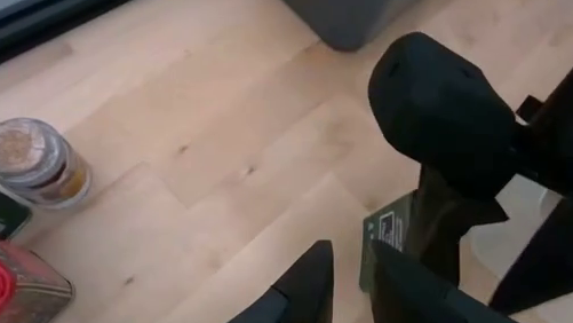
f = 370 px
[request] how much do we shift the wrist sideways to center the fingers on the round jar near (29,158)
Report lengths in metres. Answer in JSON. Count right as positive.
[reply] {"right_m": -0.158}
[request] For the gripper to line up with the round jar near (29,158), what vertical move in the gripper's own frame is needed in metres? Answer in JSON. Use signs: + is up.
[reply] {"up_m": 0.009}
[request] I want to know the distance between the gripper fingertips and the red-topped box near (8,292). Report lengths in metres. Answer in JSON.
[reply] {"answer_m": 0.150}
